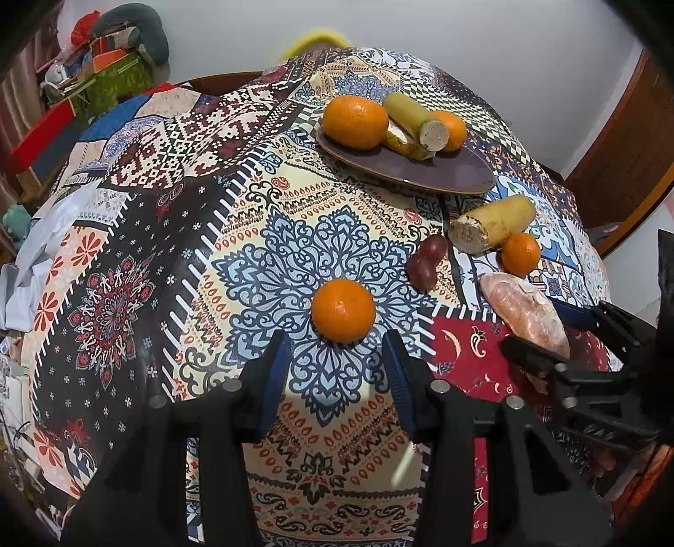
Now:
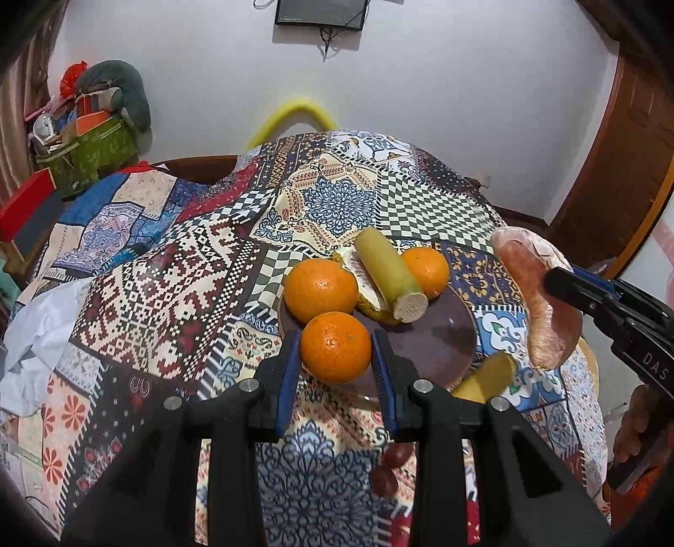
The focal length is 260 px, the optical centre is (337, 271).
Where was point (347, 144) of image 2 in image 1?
[372, 52]
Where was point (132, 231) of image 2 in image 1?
hidden
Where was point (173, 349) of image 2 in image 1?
[213, 156]
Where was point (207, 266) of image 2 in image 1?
[251, 107]
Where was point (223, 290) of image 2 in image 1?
[264, 123]
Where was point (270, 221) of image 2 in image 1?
[304, 92]
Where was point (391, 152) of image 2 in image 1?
[413, 65]
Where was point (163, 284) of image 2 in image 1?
[206, 124]
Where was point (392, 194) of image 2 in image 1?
[414, 91]
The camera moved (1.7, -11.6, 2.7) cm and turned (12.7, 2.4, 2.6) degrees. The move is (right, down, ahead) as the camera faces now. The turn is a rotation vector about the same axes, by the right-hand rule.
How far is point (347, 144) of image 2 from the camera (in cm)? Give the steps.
Match in image 1: (372, 52)
Lens distortion: too large to triangulate
Depth ≈ 47.0 cm
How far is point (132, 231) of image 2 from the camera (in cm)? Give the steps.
Match in image 1: hidden, so can't triangulate
Depth ≈ 52.4 cm
